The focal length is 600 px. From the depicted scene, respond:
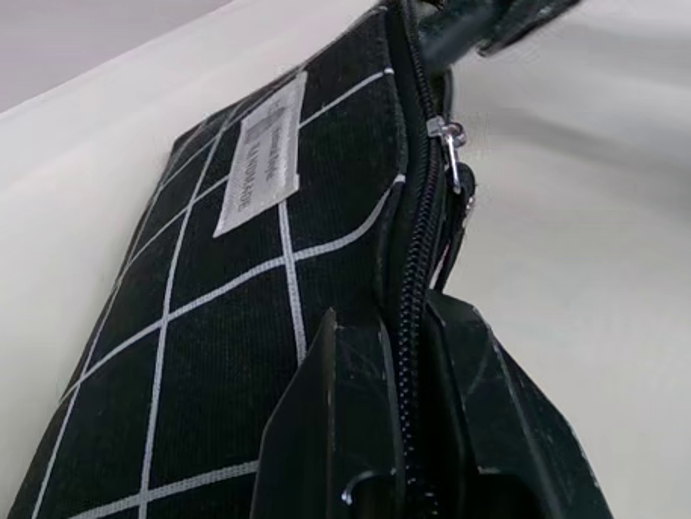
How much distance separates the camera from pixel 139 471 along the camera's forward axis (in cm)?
12.1

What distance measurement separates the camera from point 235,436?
10.9 cm

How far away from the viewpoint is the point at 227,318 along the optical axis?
13.0cm

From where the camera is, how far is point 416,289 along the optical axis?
8.7 centimetres

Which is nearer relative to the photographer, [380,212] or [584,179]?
[380,212]

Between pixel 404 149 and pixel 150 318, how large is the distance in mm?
81

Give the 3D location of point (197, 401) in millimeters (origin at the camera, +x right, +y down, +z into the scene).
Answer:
(-30, 29, 121)

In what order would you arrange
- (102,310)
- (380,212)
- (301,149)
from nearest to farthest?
1. (380,212)
2. (301,149)
3. (102,310)

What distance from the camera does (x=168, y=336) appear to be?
0.468ft

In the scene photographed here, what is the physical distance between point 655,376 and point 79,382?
0.594ft

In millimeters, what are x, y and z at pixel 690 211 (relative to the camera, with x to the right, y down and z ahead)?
(153, -21, 263)

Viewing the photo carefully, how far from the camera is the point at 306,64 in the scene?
19.2cm

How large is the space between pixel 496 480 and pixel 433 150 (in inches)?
2.85

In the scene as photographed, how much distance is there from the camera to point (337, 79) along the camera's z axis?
16.4 centimetres

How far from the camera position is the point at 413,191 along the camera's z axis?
108mm

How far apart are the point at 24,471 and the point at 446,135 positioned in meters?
0.150

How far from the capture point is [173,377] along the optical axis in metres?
0.131

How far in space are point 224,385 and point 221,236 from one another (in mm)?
51

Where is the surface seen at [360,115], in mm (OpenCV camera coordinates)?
(4, -34, 142)

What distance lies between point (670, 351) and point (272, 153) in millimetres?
151

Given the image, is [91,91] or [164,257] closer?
[164,257]

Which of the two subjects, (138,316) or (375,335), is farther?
(138,316)

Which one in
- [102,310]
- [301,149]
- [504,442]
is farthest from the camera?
[102,310]
